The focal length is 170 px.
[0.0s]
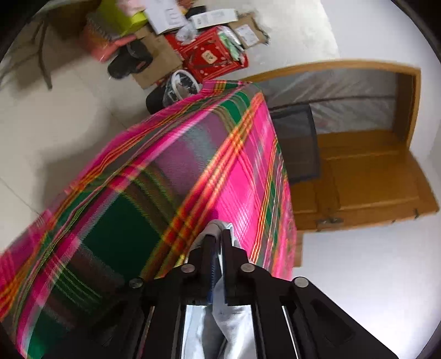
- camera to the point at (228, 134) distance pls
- The camera is 18.4 cm from the point at (228, 134).
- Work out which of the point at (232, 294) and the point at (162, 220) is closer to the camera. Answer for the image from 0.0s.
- The point at (232, 294) is closer.
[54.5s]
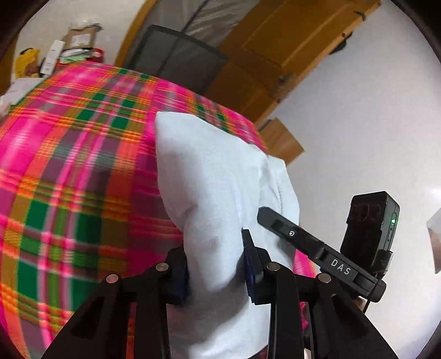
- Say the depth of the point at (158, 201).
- Estimated at 22.0 cm.
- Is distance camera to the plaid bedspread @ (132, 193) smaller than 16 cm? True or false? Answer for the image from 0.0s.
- True
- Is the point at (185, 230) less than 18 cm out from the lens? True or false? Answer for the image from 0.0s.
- True
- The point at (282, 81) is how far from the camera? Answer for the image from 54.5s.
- It's roughly 69.5 cm from the lens.
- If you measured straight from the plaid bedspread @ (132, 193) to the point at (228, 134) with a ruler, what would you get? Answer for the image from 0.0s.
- About 13.4 cm, straight-line.
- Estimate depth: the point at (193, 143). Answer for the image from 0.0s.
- Depth: 12.9 cm.
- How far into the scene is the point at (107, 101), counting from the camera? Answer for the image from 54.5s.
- 26.3 cm, roughly.
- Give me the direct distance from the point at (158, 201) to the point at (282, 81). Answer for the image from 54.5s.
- Around 83.7 cm.
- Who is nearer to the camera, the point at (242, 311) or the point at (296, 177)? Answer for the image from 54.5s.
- Closer: the point at (242, 311)
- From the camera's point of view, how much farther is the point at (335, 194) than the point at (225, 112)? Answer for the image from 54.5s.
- 25.4 cm farther.
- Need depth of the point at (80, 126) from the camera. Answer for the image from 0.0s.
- Approximately 52.6 cm.
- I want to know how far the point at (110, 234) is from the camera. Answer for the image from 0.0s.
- Close to 6.5 cm.
